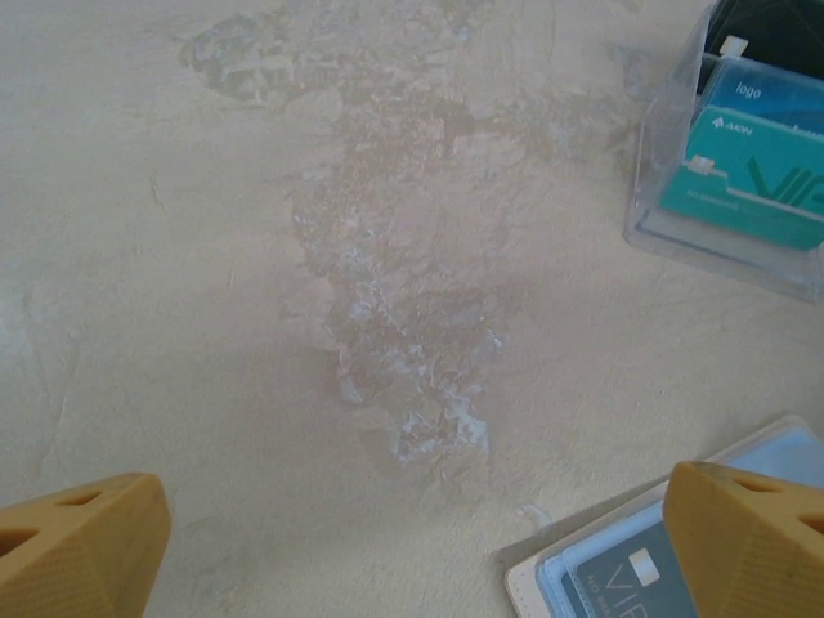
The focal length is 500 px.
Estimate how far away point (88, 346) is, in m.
0.214
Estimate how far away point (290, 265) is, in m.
0.241
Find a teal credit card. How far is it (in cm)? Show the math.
Pixel: (748, 179)
Edge pixels: (738, 231), (772, 123)
Apparent size = √((772 − 738)² + (231 − 123)²) = 113 px
Actual size ≈ 5.7 cm
Distance = focal length × actual size / apparent size = 500 × 5.7 / 113 = 25.2 cm
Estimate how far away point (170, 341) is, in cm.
21.8
